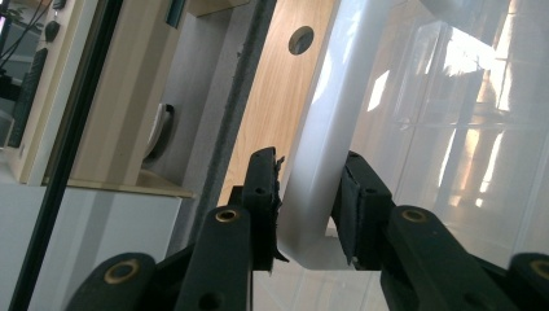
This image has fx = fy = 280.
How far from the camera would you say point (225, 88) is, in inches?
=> The camera is 62.7 in from point (225, 88).
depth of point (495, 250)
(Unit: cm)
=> About 23.5 cm from the camera.
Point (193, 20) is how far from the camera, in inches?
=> Roughly 78.9 in.
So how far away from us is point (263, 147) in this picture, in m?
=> 0.461 m or so.
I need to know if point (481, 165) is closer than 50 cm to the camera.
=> yep
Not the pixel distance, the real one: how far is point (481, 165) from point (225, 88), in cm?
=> Approximately 147.2 cm.
